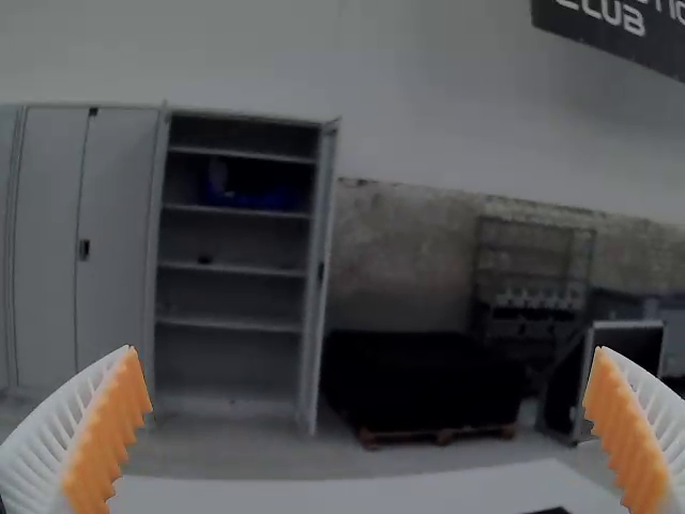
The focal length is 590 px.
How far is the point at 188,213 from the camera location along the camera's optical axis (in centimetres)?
355.6

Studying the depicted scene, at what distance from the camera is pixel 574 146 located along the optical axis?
429.9cm

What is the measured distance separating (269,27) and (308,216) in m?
1.29

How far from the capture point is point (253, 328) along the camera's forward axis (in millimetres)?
3640

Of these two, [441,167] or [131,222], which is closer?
[131,222]

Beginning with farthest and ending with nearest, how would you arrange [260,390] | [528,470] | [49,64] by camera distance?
[260,390] > [49,64] > [528,470]

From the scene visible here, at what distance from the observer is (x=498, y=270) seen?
14.190 ft

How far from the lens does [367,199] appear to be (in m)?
4.03

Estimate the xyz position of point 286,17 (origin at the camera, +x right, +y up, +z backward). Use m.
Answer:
(-0.570, 1.631, -3.508)

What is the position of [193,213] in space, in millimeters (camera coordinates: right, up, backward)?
(-1137, 340, -3565)

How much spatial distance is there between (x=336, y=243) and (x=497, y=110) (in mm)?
1498

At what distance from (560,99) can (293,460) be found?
320.0 cm

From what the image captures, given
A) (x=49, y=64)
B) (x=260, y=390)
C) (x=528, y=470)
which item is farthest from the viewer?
(x=260, y=390)

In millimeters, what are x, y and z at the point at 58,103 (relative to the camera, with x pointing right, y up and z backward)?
(-1912, 995, -2955)

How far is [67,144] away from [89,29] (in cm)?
82.3

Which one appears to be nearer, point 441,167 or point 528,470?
point 528,470

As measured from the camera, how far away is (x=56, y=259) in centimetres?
307.7

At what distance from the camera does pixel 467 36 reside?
385.9 cm

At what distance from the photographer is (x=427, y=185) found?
406.3 cm

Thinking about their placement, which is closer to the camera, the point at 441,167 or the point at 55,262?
the point at 55,262

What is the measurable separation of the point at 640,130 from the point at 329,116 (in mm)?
2655

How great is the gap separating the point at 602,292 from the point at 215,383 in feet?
9.88

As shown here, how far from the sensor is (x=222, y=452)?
115.50 inches
